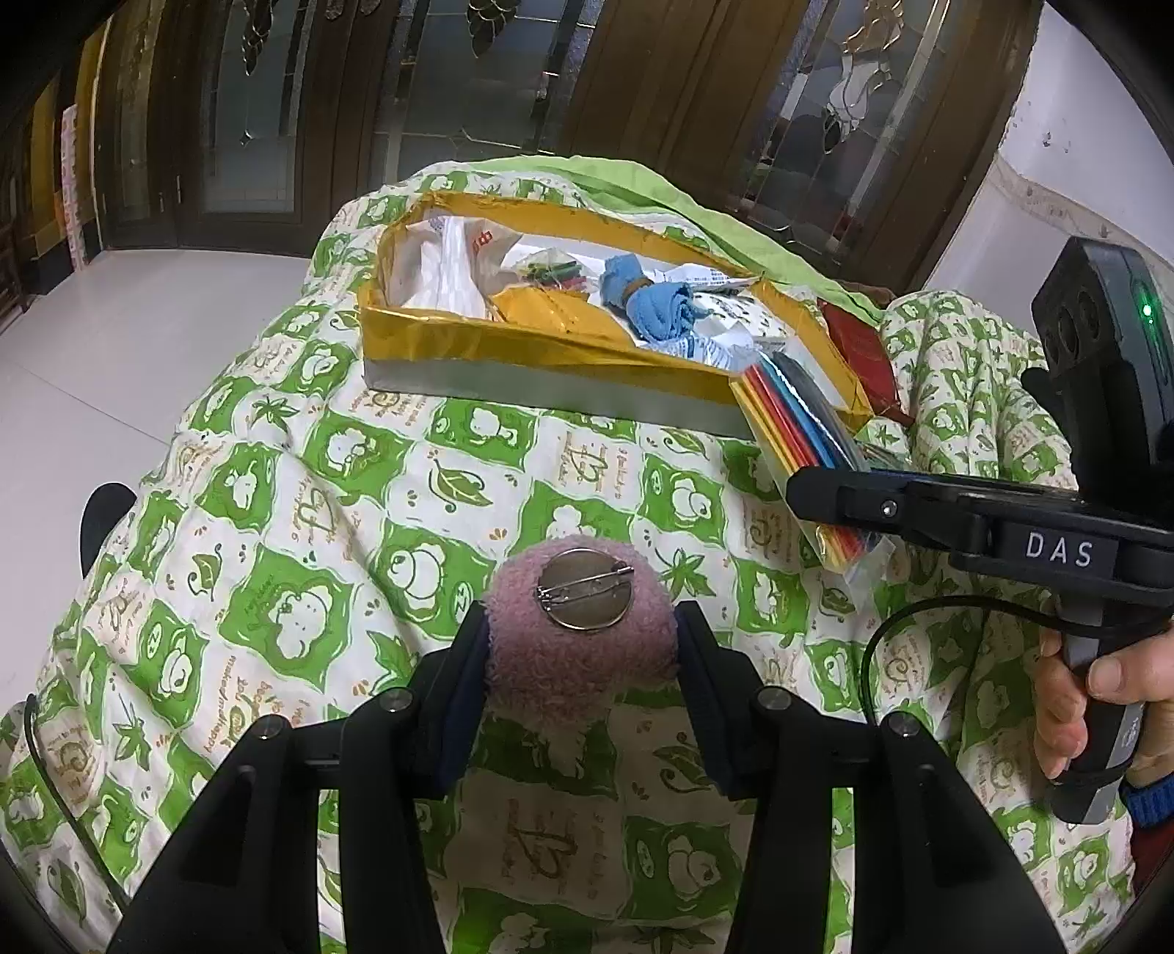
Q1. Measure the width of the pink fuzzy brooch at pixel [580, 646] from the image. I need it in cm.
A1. approx. 4.6 cm

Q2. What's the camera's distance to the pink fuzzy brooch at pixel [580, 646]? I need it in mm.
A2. approx. 98 mm

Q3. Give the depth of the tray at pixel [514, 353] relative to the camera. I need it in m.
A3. approx. 0.178 m

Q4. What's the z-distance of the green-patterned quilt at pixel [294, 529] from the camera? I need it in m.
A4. approx. 0.132 m

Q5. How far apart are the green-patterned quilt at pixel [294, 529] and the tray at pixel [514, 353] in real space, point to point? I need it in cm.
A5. approx. 11.0 cm

